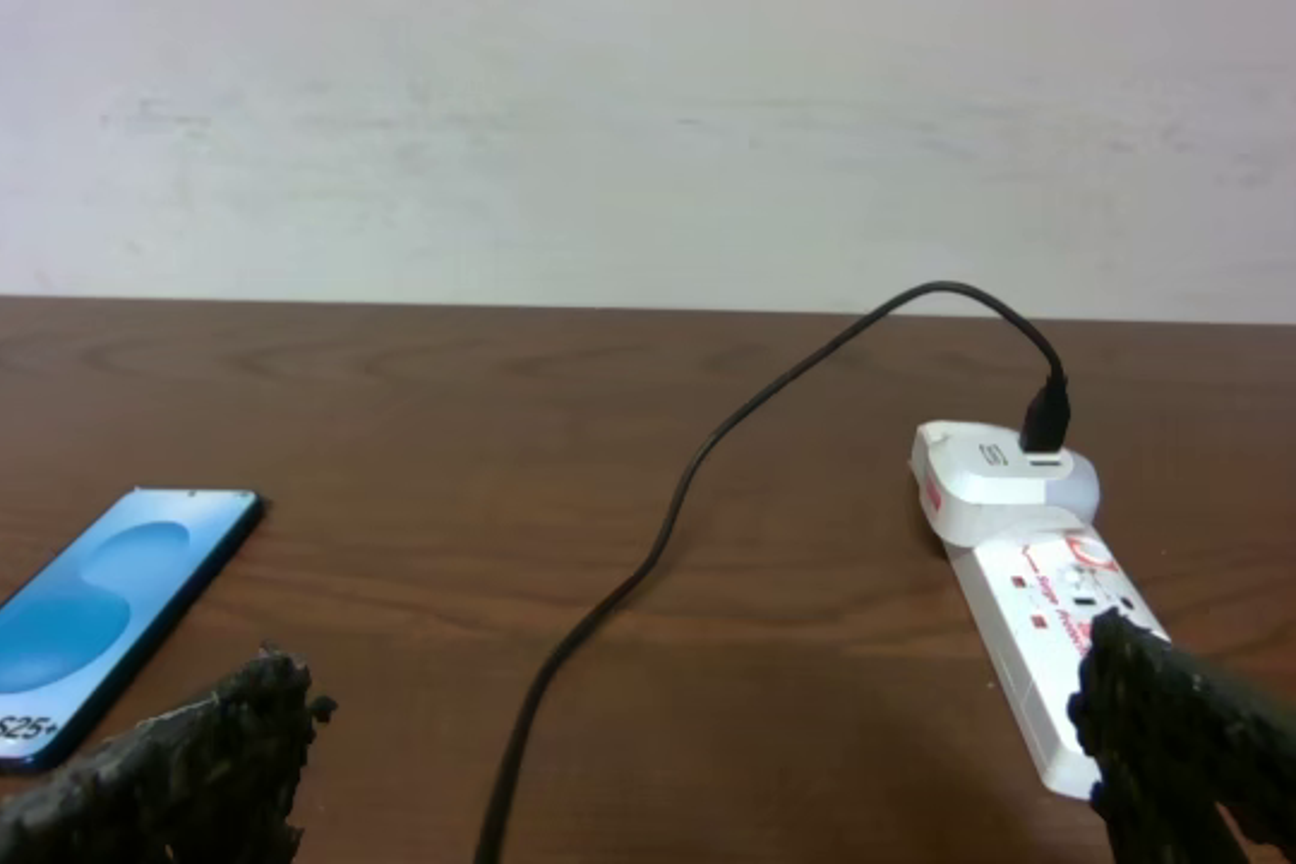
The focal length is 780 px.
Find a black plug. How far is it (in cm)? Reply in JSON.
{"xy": [1047, 416], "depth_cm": 32.9}
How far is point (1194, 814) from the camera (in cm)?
7.8
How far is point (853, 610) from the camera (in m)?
0.335
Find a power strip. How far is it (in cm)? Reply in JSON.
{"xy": [1011, 500], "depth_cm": 32.2}
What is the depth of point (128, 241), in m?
0.616
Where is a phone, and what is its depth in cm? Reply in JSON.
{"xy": [8, 704], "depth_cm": 28.2}
